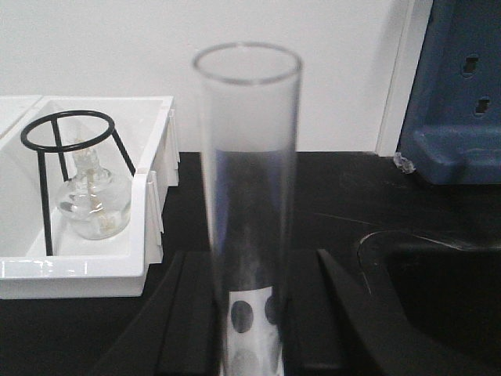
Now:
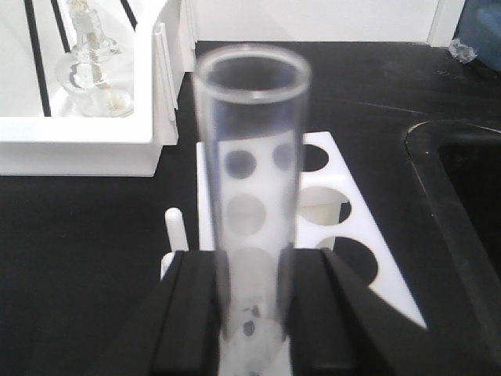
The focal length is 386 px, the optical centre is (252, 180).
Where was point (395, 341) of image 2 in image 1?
on the gripper
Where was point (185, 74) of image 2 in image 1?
[169, 188]
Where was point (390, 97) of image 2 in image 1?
[345, 208]
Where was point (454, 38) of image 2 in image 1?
[397, 151]
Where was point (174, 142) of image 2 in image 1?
[160, 261]
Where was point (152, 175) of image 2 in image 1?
[140, 294]
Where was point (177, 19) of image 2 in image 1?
[163, 149]
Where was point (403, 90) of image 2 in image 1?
[356, 201]
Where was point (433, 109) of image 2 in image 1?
[381, 219]
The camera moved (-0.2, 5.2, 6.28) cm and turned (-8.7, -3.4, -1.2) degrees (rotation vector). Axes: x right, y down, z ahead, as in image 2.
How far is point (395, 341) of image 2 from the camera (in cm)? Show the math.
In image 1: it moves with the camera, so can't triangulate
Depth by eye ≈ 6.8 cm
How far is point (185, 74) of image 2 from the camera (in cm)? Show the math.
In image 1: (169, 188)
Lens distortion: small
Corrected for the turn = (169, 188) rotated by (8.7, 3.4, 1.2) degrees = (193, 128)
Parallax in y = 128 − 74 = 54 px
Pixels from centre = 128 − 180 = -52 px
Depth = (focal length × move down − pixels from centre × move ahead) ÷ parallax = (386 × 5.2 − (-52) × 6.28) ÷ 54 = (2007.2 − (-326.56)) ÷ 54 = 2333.76 ÷ 54 = 43.2 cm
